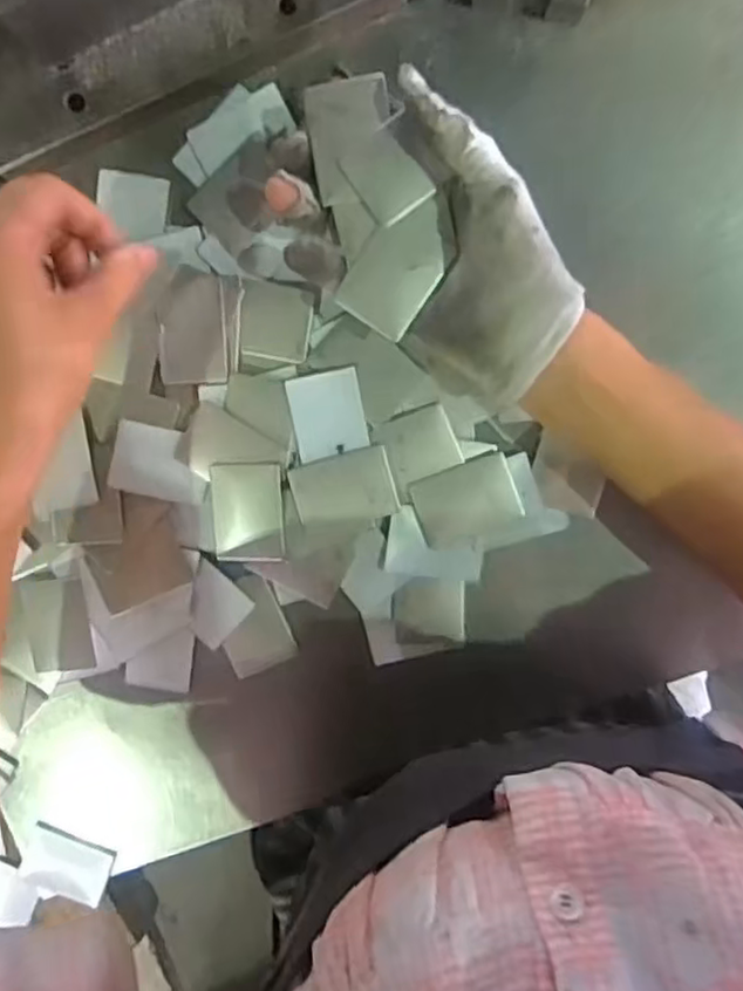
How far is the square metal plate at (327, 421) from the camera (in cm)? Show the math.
Edge pixels: (318, 372), (335, 455)
Actual size ~ 4.0 cm
Size in the image = sqrt((335 - 318)**2 + (455 - 372)**2) = 85 px
Focal length ~ 780 px
Depth = focal length * actual size / size in the image = 780 * 4.0 / 85 = 36.7 cm
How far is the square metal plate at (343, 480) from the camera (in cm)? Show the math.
Edge pixels: (295, 504), (393, 477)
Actual size ~ 4.9 cm
Size in the image = sqrt((393 - 295)**2 + (504 - 477)**2) = 102 px
Depth = focal length * actual size / size in the image = 780 * 4.9 / 102 = 37.5 cm
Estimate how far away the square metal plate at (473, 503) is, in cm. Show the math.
Edge pixels: (418, 520), (513, 482)
Actual size ~ 5.0 cm
Size in the image = sqrt((513 - 418)**2 + (520 - 482)**2) = 102 px
Depth = focal length * actual size / size in the image = 780 * 5.0 / 102 = 38.2 cm
